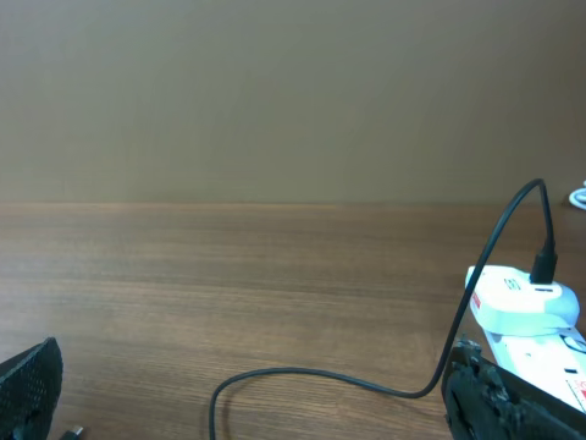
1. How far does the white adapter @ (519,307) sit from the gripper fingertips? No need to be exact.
About 29 cm.
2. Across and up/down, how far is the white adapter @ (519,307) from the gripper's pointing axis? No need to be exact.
20 cm to the right, then 11 cm down.
